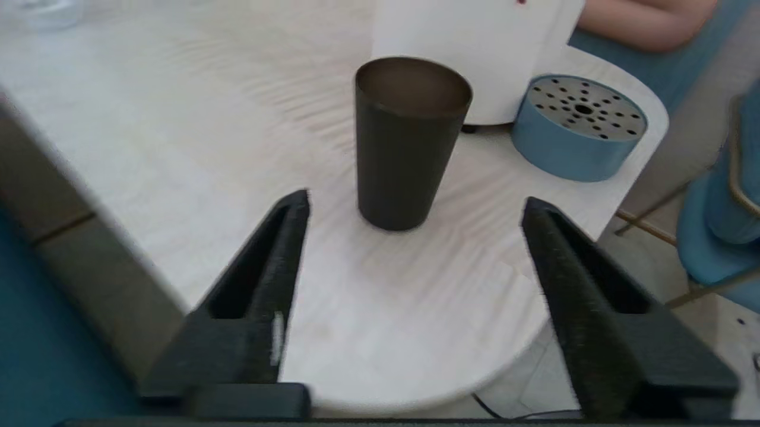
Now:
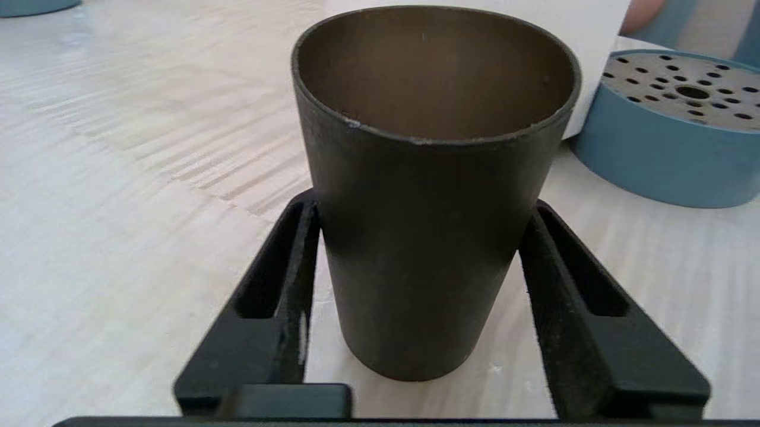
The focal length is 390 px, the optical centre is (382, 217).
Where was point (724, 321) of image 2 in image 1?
hidden
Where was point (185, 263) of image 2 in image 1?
[270, 149]
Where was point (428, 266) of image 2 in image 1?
[377, 147]
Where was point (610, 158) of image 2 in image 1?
[524, 140]
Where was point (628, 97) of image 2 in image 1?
[537, 104]
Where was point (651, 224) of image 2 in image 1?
[535, 182]
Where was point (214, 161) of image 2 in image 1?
[291, 98]
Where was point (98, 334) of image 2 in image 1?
[227, 171]
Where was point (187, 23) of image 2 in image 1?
out of view
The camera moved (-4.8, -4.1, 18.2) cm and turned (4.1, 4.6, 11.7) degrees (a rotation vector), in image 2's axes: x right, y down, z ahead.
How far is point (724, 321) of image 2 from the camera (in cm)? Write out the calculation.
Same point in image 1: hidden, so can't triangulate
Depth by eye ~ 18.9 cm
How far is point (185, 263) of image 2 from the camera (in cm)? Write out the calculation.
Same point in image 1: (270, 149)
Lens distortion: small
Without the rotation = (270, 149) rotated by (-4.1, -4.6, -11.7) degrees = (227, 204)
Shift in y = 204 - 263 = -59 px
Pixels from centre = 204 - 217 = -13 px
Depth = (focal length * move down - pixels from centre * move ahead) / shift = (390 * (-4.1) - (-13) * 18.2) / (-59) = (-1599 - (-236.6)) / (-59) = -1362.4 / (-59) = 23.1 cm
